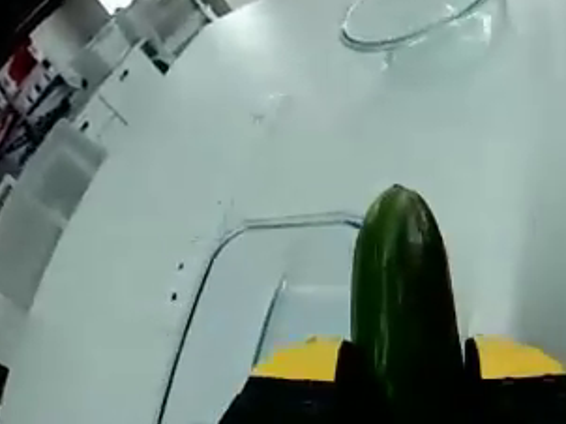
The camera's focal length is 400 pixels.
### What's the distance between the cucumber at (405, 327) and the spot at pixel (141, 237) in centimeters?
46.9

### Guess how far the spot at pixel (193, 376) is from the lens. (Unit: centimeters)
31.3

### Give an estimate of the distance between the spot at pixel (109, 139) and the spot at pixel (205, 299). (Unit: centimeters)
197.8

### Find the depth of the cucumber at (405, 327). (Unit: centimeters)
10.0

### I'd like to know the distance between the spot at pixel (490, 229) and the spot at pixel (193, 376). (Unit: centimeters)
25.9

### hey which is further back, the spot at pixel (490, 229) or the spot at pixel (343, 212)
spot at pixel (343, 212)

